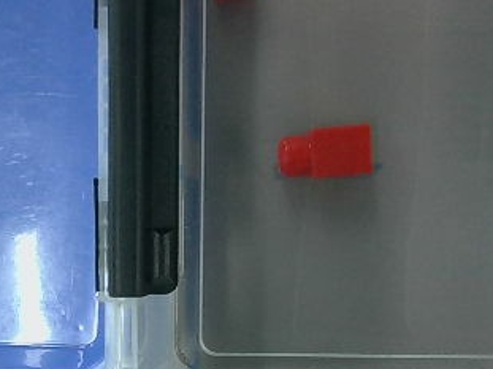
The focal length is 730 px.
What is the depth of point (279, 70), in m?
0.492
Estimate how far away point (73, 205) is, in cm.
50.7
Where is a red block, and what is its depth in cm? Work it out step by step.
Pixel: (332, 151)
Edges: (280, 155), (372, 149)
Size in the image = √((372 - 280)² + (155 - 149)²) = 92 px
True size ≈ 5.7 cm
Depth = focal length × true size / size in the image = 730 × 5.7 / 92 = 45.2 cm
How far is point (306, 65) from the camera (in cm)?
49.1
